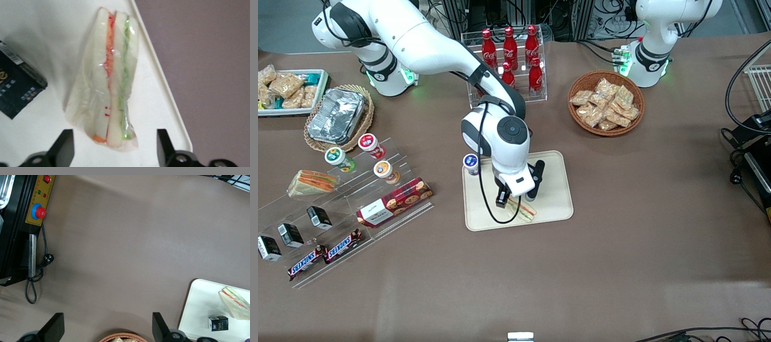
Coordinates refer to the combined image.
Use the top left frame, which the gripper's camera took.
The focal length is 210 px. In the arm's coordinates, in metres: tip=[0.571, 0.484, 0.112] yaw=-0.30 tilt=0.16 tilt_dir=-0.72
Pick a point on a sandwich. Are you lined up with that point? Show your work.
Sandwich: at (111, 91)
Where the gripper would land: (112, 113)
Offset right in the picture ≈ 0.000 m
Offset up in the picture ≈ 0.016 m
Picture right, in the arm's axes = (cos(yaw), sin(yaw)) = (cos(-0.30), sin(-0.30)) = (0.955, -0.296)
Picture up, in the arm's axes = (-sin(yaw), cos(yaw)) = (0.296, 0.955)
Move = offset right × picture right + offset up × picture up = 0.000 × (0.955, -0.296) + 0.016 × (0.296, 0.955) = (0.005, 0.015) m
Goal = tip + move = (0.571, 0.484) + (0.005, 0.015) = (0.576, 0.499) m
Distance to move = √(0.005² + 0.015²) = 0.016 m
Lined up (within 0.02 m)? 0.016 < 0.02, so yes
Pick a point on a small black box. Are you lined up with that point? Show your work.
Small black box: at (2, 77)
Where the gripper would land: (112, 113)
Offset right in the picture ≈ -0.113 m
Offset up in the picture ≈ 0.030 m
Picture right, in the arm's axes = (cos(yaw), sin(yaw)) = (cos(-0.30), sin(-0.30)) = (0.955, -0.296)
Picture up, in the arm's axes = (-sin(yaw), cos(yaw)) = (0.296, 0.955)
Move = offset right × picture right + offset up × picture up = -0.113 × (0.955, -0.296) + 0.030 × (0.296, 0.955) = (-0.099, 0.062) m
Goal = tip + move = (0.571, 0.484) + (-0.099, 0.062) = (0.472, 0.546) m
Distance to move = √((-0.099)² + 0.062²) = 0.117 m
Lined up (within 0.02 m)? 0.117 ≥ 0.02, so no
